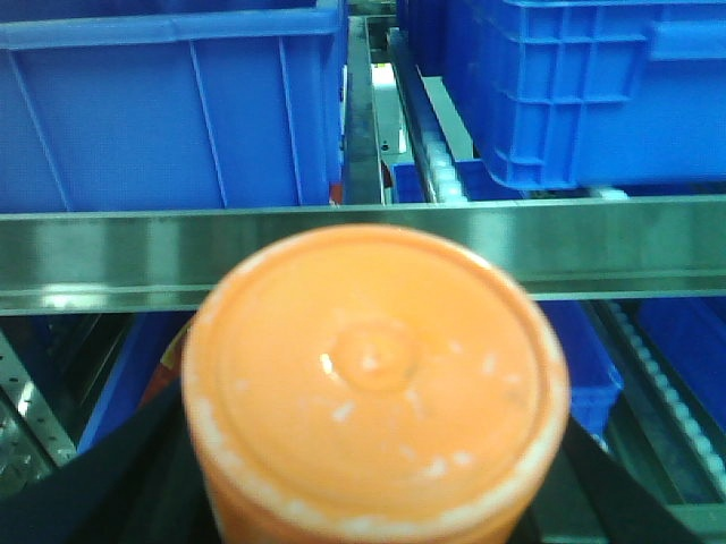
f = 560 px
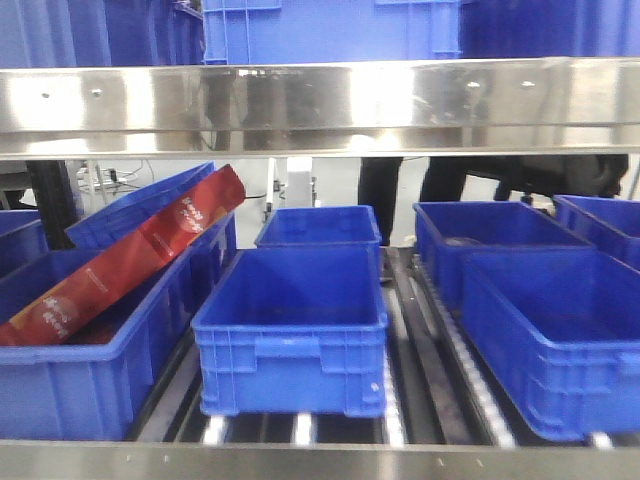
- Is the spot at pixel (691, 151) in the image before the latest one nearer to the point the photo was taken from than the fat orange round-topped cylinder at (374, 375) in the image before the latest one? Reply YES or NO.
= NO
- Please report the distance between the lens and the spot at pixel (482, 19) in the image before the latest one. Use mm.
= 526
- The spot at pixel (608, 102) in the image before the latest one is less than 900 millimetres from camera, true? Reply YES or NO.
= YES
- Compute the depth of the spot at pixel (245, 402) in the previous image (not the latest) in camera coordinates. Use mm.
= 78
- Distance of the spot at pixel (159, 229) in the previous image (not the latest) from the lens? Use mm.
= 436
